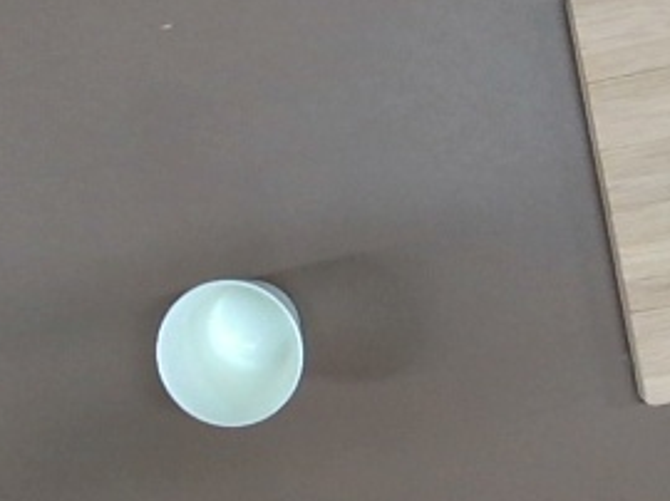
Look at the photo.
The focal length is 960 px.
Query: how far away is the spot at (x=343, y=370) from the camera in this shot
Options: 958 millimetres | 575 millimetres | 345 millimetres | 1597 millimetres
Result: 575 millimetres
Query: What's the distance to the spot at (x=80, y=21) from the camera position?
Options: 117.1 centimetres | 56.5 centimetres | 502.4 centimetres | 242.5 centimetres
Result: 56.5 centimetres
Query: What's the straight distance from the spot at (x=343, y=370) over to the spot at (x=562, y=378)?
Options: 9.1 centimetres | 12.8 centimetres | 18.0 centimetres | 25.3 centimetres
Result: 12.8 centimetres
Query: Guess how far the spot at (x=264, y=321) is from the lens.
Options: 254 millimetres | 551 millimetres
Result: 551 millimetres
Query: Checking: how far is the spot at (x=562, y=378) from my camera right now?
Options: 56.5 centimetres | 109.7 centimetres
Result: 56.5 centimetres
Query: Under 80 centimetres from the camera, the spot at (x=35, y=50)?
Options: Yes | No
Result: Yes
